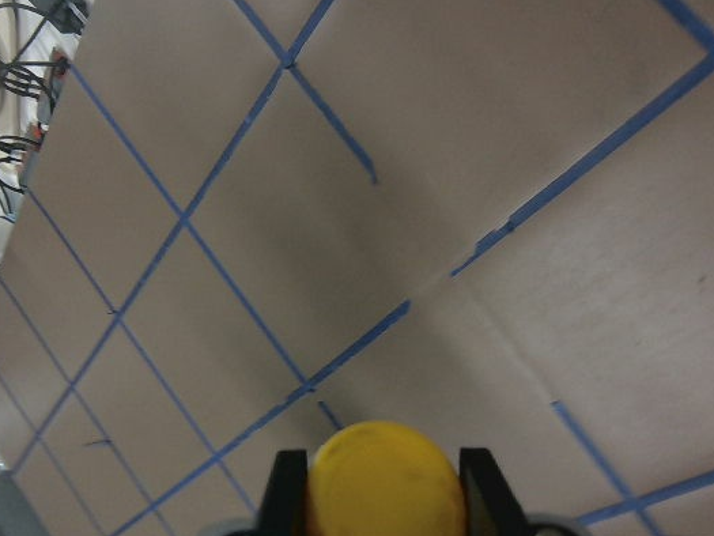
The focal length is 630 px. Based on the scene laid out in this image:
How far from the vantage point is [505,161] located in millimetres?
488

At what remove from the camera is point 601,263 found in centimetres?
47.4

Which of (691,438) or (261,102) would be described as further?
(261,102)

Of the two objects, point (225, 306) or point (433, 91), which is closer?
point (433, 91)

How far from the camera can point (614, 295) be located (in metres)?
0.478

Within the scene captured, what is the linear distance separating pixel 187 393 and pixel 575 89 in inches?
24.86

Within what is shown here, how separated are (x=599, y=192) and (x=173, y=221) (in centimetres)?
48.1

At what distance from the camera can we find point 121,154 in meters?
0.752

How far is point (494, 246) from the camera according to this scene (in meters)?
0.518

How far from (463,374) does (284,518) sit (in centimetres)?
47.2

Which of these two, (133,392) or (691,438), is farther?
(133,392)

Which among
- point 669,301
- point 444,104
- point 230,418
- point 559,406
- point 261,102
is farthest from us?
point 230,418

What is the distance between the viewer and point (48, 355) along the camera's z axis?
105.1 cm

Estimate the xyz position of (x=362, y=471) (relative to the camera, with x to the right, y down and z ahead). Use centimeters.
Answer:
(0.1, 4.8, 14.9)

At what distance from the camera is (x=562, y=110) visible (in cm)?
45.2

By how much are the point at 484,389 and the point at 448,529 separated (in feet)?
1.442

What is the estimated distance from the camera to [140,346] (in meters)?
0.875

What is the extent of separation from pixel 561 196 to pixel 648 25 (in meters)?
0.127

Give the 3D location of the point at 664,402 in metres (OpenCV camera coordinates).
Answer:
(0.230, 0.101, 0.484)

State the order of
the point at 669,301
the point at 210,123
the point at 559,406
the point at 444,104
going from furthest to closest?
1. the point at 210,123
2. the point at 559,406
3. the point at 444,104
4. the point at 669,301

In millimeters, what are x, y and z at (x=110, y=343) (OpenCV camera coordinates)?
(-361, 111, 919)

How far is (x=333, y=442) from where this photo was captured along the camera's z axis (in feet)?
0.517

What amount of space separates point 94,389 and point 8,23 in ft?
1.870
